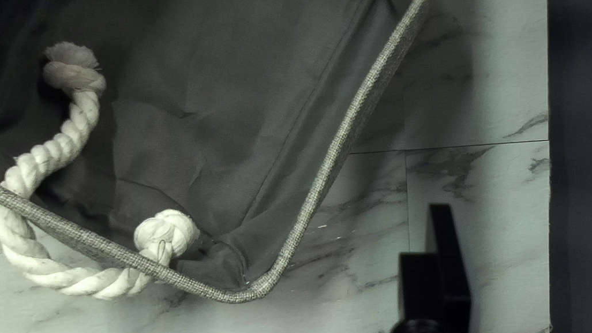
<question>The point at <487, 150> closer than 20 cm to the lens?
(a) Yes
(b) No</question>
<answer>(b) No</answer>
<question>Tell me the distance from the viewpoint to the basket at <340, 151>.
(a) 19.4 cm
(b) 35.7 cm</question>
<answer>(b) 35.7 cm</answer>
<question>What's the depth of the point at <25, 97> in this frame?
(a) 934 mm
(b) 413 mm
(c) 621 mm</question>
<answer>(b) 413 mm</answer>
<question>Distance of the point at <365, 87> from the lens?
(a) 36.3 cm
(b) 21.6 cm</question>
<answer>(a) 36.3 cm</answer>
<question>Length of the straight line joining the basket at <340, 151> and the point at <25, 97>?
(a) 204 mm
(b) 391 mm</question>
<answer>(a) 204 mm</answer>
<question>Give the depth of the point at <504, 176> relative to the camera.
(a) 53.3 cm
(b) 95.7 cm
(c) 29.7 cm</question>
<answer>(a) 53.3 cm</answer>
